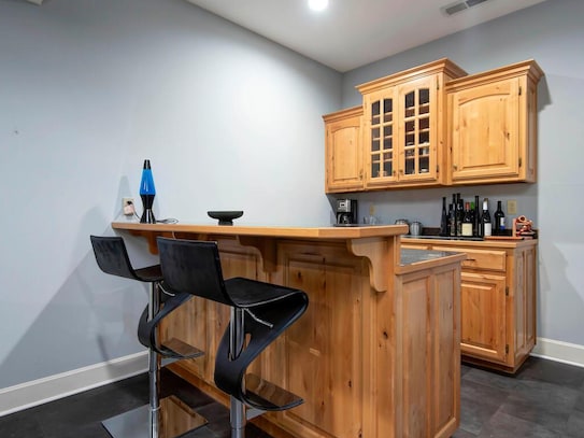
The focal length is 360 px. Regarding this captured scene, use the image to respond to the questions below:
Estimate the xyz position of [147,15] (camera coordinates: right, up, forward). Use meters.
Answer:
(-1.07, 1.52, 2.71)

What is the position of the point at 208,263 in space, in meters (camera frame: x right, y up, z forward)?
(-0.27, -0.14, 1.15)

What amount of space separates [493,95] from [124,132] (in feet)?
9.20

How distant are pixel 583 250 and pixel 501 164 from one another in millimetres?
890

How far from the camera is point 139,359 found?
2.60m

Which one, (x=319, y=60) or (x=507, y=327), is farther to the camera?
(x=319, y=60)

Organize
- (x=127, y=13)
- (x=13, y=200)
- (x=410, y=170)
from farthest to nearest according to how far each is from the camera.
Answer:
(x=410, y=170) → (x=127, y=13) → (x=13, y=200)

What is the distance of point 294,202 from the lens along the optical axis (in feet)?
12.6

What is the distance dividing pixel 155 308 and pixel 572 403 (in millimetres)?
2478

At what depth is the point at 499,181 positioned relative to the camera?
9.15 feet

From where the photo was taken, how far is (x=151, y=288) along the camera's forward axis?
190 centimetres

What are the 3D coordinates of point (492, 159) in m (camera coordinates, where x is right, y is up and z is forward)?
(1.58, 0.47, 2.79)

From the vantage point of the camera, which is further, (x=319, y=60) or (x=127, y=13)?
(x=319, y=60)

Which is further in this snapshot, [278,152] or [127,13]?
[278,152]

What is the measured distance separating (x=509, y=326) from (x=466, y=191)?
1.29 metres

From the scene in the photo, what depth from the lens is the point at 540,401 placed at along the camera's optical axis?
211 centimetres

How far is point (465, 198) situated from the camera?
10.7 ft

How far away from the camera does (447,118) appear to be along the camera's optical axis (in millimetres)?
3045

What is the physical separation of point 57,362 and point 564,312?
3635 mm

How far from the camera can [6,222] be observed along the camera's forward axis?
2.14 meters

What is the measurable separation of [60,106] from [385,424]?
2.55 metres

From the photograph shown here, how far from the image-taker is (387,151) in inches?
134

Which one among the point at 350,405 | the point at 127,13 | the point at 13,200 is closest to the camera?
the point at 350,405
